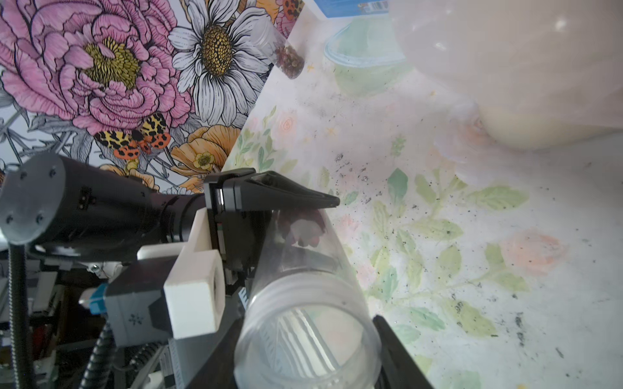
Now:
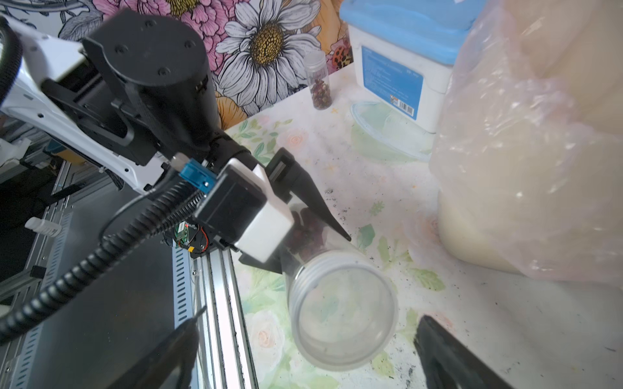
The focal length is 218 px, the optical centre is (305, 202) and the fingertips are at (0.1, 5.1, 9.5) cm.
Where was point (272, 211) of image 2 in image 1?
[177, 288]
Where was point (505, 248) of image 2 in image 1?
[584, 115]
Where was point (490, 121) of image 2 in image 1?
out of view
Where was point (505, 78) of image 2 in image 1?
out of view
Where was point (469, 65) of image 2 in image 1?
out of view
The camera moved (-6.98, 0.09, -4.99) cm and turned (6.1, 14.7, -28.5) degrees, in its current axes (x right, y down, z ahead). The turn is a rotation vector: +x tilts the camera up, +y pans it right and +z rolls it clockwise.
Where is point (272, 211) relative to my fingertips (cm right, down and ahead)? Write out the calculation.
Match in image 1: (177, 288)
Lens distortion: small
Corrected for the turn = (177, 288) rotated by (-6.1, -14.7, 28.5) degrees = (37, 230)
Parallax in x = 37 − 272 = -235 px
Pixels from centre = 37 − 305 = -268 px
Depth = (focal length × move right − pixels from centre × move ahead) ÷ parallax = (218 × (-6.98) − (-268) × (-4.99)) ÷ (-235) = (-1521.64 − 1337.32) ÷ (-235) = -2858.96 ÷ (-235) = 12.2 cm
Right of the camera = (x − centre x) × depth ÷ focal length = (272 − 305) × 12.2 ÷ 218 = -1.8 cm
Down from the camera = (y − centre y) × depth ÷ focal length = (211 − 202) × 12.2 ÷ 218 = 0.5 cm
Offset = (right, down, depth) − fingertips = (-1.8, 0.5, 12.2) − (0.1, 5.1, 9.5) = (-1.9, -4.6, 2.7) cm
Between the fingers? no
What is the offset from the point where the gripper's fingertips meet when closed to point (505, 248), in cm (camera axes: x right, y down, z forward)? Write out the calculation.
Match in image 1: (584, 115)
Lens distortion: small
Corrected for the turn = (584, 115) rotated by (-6.1, -14.7, 28.5) degrees = (472, 254)
Parallax in x = 472 − 505 = -33 px
Pixels from centre = 472 − 305 = 167 px
Depth = (focal length × move right − pixels from centre × move ahead) ÷ parallax = (218 × (-6.98) − 167 × (-4.99)) ÷ (-33) = (-1521.64 − (-833.33)) ÷ (-33) = -688.31 ÷ (-33) = 20.9 cm
Right of the camera ≈ 19.2 cm
Down from the camera ≈ 4.1 cm
Offset = (right, down, depth) − fingertips = (19.2, 4.1, 20.9) − (0.1, 5.1, 9.5) = (19.1, -1.0, 11.4) cm
Between the fingers? no
